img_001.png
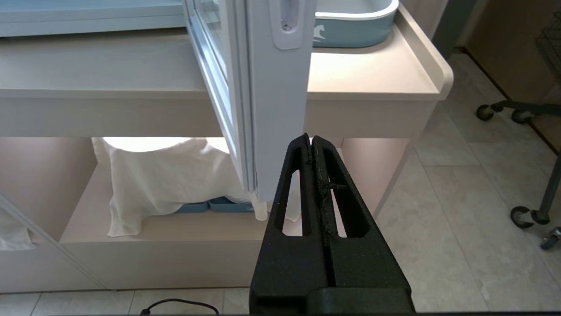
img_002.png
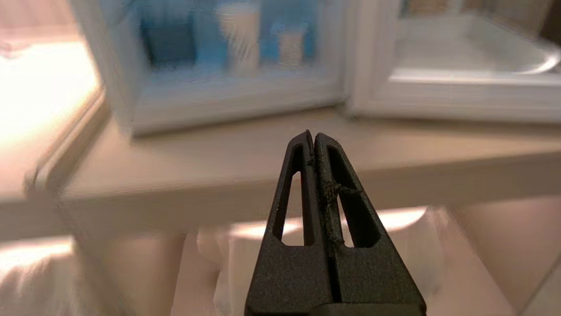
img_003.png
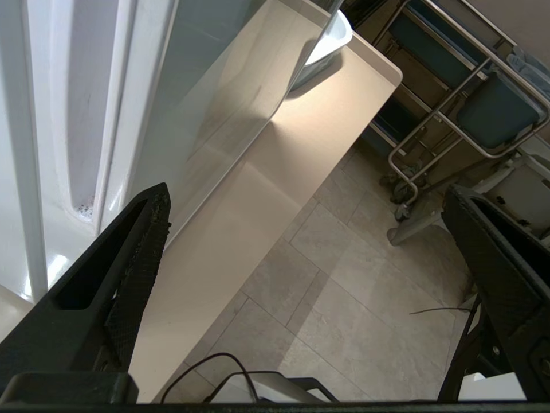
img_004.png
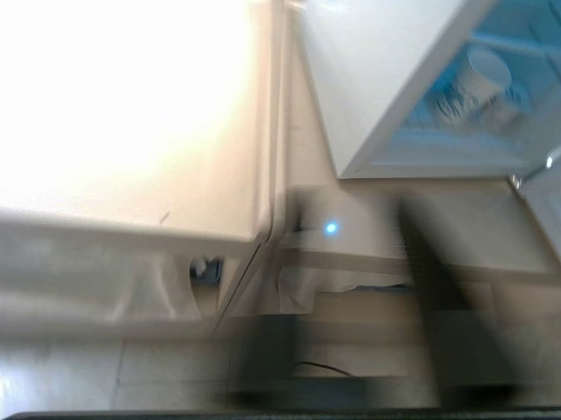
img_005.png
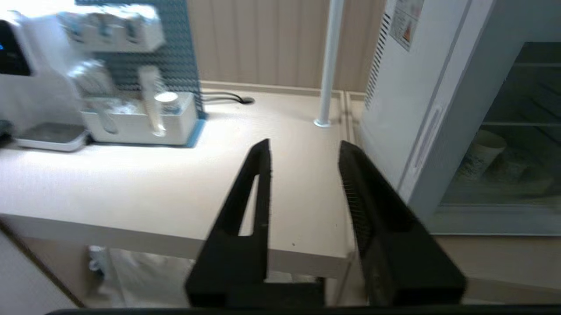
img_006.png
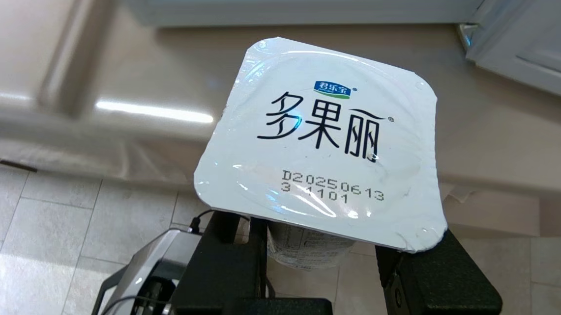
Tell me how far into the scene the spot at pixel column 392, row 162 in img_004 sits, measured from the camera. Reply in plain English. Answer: About 54.4 cm from the camera.
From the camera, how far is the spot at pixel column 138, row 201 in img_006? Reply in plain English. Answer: Depth: 119.0 cm.
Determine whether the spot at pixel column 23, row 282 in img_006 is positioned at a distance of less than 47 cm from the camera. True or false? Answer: false
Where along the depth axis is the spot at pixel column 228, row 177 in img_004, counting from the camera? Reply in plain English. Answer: I'd say 51.6 cm.
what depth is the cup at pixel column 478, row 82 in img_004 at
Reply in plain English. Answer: About 53.3 cm from the camera.
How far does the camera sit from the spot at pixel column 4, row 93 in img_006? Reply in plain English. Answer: It's about 38.2 cm away.
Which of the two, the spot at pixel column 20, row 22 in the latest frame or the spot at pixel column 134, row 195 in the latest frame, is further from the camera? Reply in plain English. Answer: The spot at pixel column 134, row 195 in the latest frame sits farther back.
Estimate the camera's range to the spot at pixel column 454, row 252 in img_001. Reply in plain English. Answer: Looks like 118.9 cm.
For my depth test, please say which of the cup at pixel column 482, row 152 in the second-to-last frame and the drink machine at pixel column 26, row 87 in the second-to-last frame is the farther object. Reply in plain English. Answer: I'd go with the drink machine.
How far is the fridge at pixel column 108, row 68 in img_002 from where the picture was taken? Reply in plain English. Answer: Roughly 45.5 cm from the viewpoint.
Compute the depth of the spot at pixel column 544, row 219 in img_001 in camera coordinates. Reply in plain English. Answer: It's roughly 118.4 cm from the lens.
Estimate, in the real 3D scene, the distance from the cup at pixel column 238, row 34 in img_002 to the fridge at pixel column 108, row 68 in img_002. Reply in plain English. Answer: That's roughly 19.7 cm.
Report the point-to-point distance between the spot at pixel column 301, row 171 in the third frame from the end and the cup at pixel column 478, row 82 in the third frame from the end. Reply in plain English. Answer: Estimated: 28.8 cm.
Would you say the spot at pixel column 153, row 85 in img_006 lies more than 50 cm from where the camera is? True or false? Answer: false
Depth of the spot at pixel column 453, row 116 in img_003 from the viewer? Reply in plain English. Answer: Around 167.6 cm.
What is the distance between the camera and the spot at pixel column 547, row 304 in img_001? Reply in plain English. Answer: Depth: 107.9 cm.
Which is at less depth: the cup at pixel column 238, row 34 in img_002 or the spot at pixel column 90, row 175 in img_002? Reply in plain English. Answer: The spot at pixel column 90, row 175 in img_002 is nearer.
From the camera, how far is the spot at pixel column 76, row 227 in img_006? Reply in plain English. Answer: The camera is 119.2 cm from the spot at pixel column 76, row 227 in img_006.
